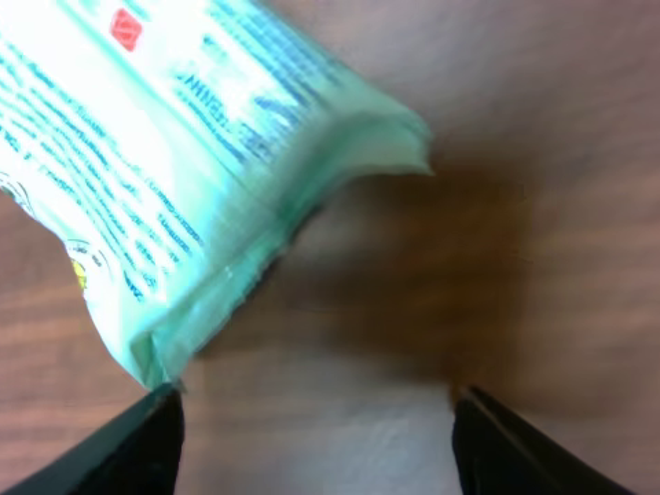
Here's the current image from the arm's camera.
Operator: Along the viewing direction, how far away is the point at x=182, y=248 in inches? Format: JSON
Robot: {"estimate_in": 3.6}
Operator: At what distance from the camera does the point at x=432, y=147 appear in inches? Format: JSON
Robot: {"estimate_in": 3.7}
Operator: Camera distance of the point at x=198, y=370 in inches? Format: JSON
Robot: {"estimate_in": 4.4}
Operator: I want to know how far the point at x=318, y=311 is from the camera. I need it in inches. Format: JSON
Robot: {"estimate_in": 4.1}
